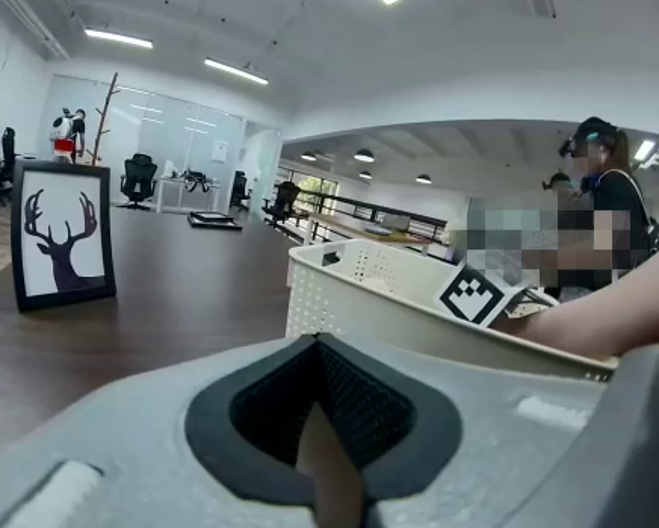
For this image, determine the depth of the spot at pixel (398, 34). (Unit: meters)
2.172 meters.
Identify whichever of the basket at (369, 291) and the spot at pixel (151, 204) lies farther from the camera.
The spot at pixel (151, 204).
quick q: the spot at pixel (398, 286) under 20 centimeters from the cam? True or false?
False.
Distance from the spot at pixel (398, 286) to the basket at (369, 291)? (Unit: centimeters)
24.7 centimeters.
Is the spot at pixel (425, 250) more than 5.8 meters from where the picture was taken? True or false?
False.
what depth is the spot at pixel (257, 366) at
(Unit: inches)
3.1 inches.
